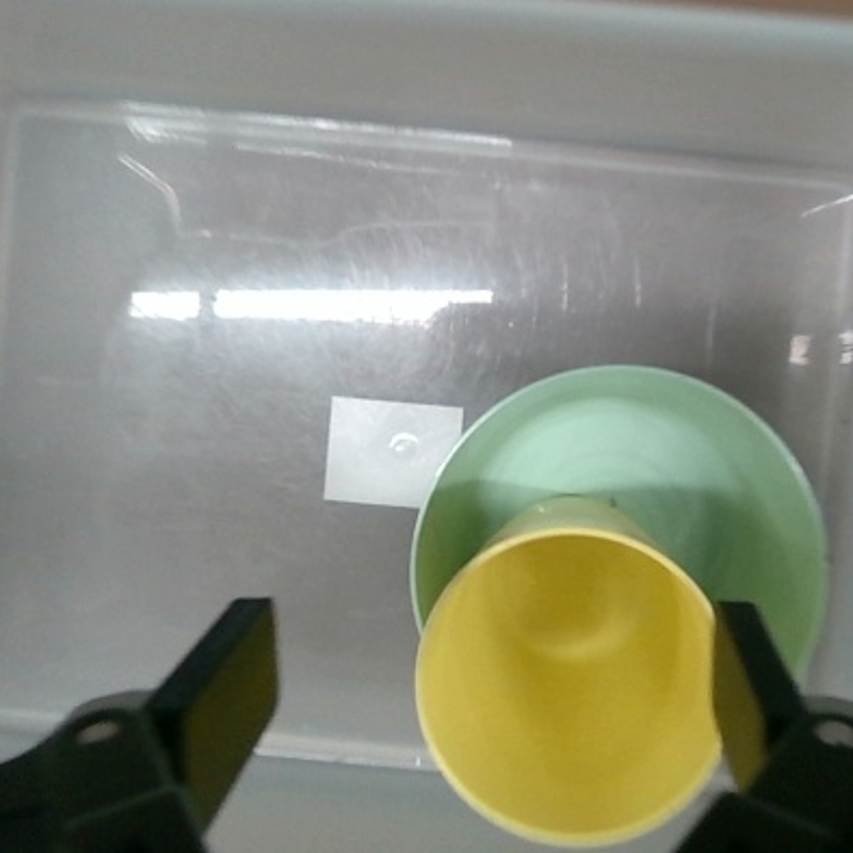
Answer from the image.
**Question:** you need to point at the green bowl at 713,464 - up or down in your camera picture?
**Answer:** up

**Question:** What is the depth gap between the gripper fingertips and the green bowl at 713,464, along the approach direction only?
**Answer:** 12.1 cm

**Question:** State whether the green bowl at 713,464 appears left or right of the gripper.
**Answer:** right

